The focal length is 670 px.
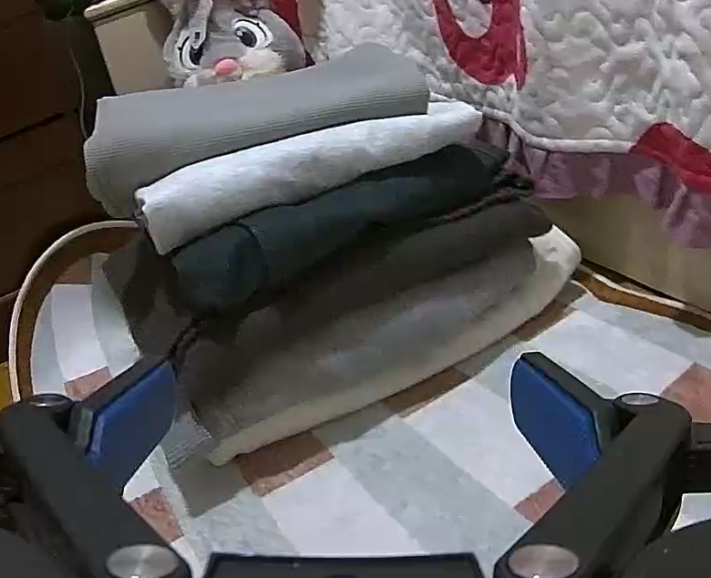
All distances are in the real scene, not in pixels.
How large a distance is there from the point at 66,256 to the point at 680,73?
0.688m

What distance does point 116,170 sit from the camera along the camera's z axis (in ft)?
1.580

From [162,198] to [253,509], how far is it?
0.767 feet

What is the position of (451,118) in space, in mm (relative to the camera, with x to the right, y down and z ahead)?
(75, -130, 511)

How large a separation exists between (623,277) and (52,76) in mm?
673

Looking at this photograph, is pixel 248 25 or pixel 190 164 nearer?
pixel 190 164

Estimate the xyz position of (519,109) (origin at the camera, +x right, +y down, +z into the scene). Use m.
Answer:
(0.152, -0.164, 0.604)

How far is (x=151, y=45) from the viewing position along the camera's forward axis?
966 mm

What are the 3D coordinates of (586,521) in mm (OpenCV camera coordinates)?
(24, 25, 66)

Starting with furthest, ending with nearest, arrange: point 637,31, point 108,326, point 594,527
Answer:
point 108,326, point 637,31, point 594,527

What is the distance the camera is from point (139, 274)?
58.8cm

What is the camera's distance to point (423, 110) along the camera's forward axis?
520mm

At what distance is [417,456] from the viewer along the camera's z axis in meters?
0.495

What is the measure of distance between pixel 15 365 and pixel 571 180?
624mm

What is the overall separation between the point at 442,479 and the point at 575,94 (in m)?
0.335

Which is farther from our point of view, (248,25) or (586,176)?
(248,25)

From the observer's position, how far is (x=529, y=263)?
577mm

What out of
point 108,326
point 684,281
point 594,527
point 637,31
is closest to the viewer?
point 594,527

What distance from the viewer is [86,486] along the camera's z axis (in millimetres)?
72

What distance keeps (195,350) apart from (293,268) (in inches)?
3.57

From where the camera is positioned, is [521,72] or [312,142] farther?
[521,72]

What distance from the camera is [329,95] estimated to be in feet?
1.678

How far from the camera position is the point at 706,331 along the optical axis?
523 millimetres
